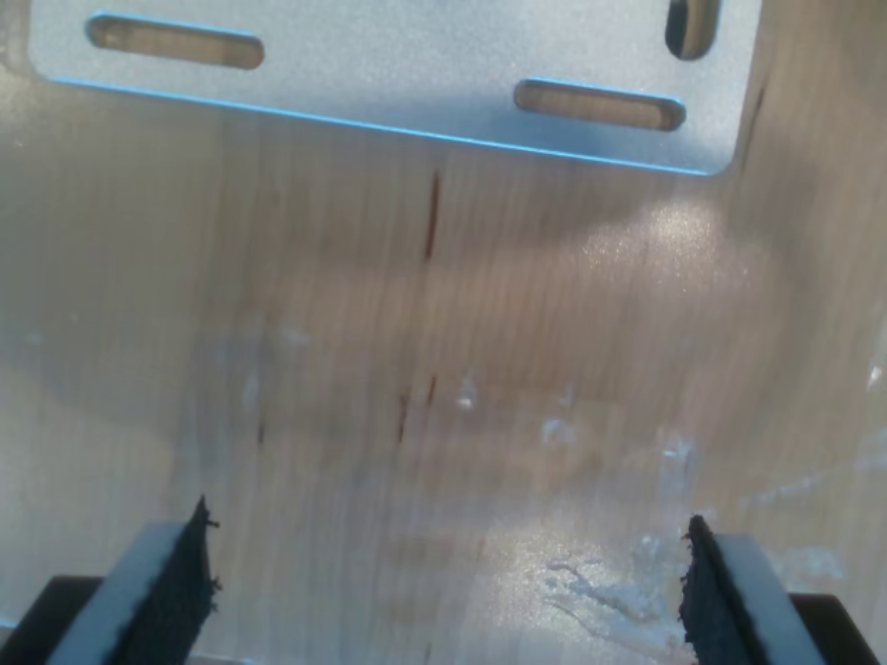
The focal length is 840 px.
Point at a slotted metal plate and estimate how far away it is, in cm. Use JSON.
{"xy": [430, 68], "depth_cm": 15.8}
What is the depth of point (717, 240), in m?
0.167
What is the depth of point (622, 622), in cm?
18.1
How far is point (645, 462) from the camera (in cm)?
17.5
